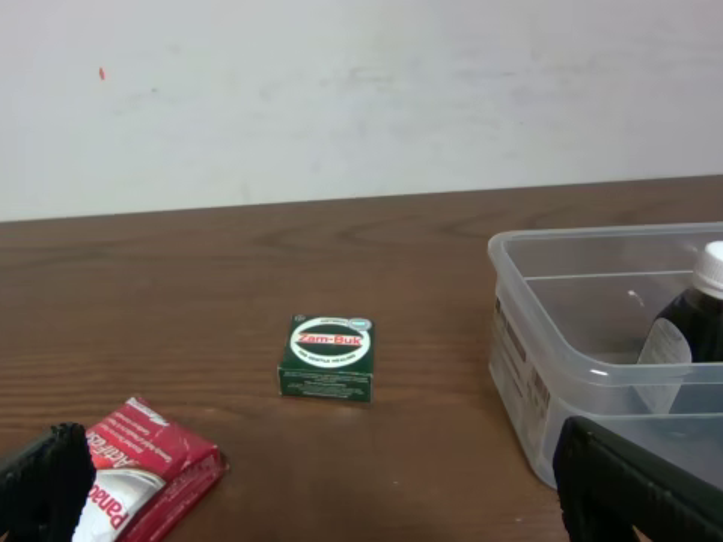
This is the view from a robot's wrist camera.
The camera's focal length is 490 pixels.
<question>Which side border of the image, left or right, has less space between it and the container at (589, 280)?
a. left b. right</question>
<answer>b</answer>
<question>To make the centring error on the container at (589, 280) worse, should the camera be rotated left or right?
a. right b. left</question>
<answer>b</answer>
